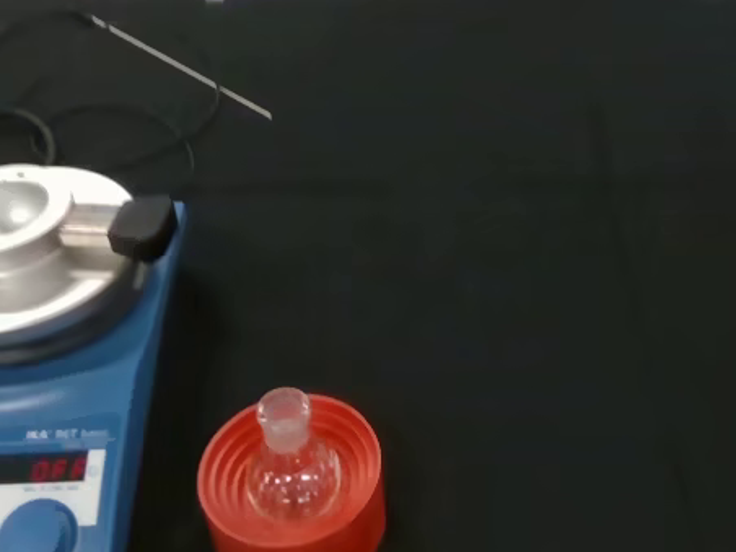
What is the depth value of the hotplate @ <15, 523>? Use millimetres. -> 494 millimetres
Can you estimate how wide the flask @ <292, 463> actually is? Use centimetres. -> 4.3 centimetres
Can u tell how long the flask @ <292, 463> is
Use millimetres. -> 67 millimetres
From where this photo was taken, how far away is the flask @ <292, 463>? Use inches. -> 19.9 inches
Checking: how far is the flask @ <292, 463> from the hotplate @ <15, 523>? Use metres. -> 0.137 metres
